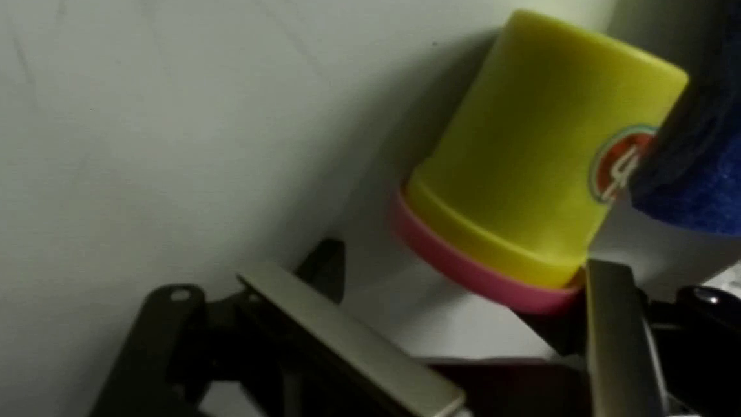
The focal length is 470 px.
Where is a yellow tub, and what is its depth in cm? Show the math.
Location: (515, 151)
Edges: (466, 288), (596, 33)
Size in pixels = sqrt((596 - 466)**2 + (288 - 33)**2) = 286 px
Real size ~ 5.8 cm
Depth = focal length * real size / size in pixels = 470 * 5.8 / 286 = 9.5 cm
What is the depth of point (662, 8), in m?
0.121
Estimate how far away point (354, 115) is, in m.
0.132
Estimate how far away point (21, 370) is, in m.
0.187
